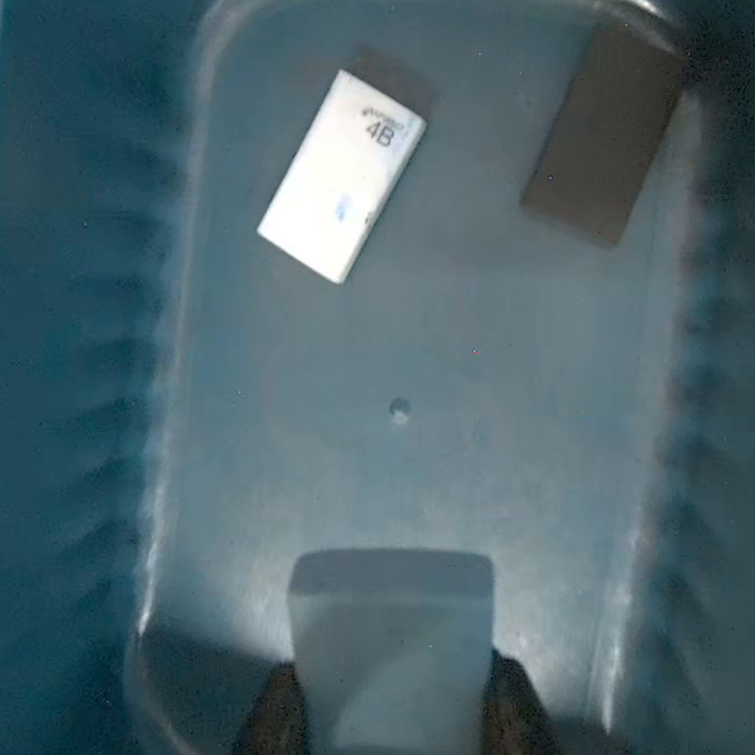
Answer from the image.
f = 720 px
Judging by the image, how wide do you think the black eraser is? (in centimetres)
2.4

